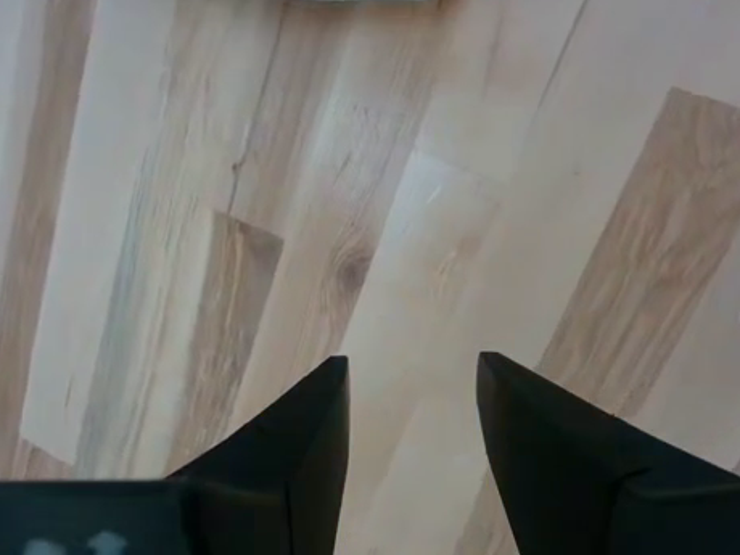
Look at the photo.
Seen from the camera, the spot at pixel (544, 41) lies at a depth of 21.0 centimeters.
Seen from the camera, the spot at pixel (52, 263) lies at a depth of 29.0 centimeters.
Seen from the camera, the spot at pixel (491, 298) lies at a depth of 23.2 centimeters.
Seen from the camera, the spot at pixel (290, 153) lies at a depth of 24.5 centimeters.
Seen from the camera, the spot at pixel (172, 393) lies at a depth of 28.4 centimeters.
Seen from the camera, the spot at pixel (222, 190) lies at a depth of 25.6 centimeters.
